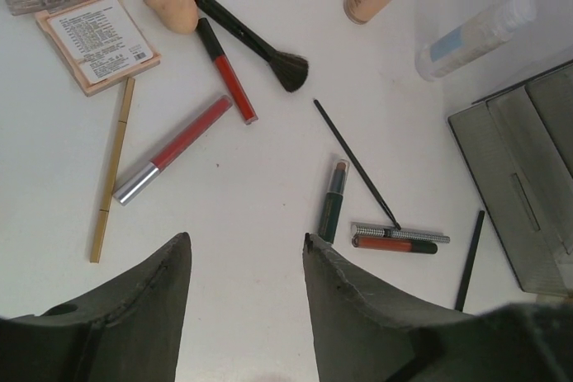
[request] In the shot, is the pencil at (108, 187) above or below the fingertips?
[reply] Above
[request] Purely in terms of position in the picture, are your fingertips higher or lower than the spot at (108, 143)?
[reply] Lower
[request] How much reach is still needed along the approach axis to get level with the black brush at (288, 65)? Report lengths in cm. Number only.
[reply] 23.6
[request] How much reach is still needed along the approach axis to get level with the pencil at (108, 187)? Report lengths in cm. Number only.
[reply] 10.2
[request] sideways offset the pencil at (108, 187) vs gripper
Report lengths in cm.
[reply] 10.9 to the left
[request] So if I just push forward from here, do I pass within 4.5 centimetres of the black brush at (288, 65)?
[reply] No
